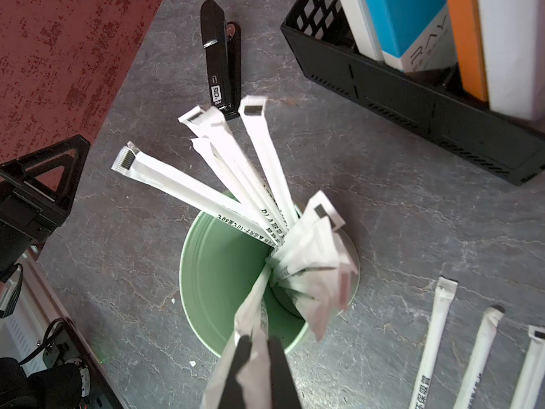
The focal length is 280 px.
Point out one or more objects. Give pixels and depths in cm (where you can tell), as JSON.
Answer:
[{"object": "black mesh file rack", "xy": [407, 78]}, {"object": "black stapler", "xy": [220, 57], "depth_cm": 36.9}]

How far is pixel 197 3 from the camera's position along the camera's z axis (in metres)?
0.473

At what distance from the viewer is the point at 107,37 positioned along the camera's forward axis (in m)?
0.523

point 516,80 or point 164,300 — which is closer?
point 516,80

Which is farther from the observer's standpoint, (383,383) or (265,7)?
(265,7)

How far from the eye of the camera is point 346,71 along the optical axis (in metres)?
0.274

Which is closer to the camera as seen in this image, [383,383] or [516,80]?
[516,80]

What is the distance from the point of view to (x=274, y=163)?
14.8 centimetres

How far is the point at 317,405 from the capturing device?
0.954ft

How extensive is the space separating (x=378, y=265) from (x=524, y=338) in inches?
4.72

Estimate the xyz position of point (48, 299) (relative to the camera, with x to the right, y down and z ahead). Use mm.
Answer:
(-415, 163, 503)

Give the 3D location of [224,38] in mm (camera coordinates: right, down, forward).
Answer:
(-68, -218, 382)

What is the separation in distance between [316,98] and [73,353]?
515mm

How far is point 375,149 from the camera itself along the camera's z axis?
31.0cm

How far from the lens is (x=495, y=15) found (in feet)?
0.455

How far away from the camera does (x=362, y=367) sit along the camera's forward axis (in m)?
0.280

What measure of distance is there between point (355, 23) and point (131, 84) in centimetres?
45.0

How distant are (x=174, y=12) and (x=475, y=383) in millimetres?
637
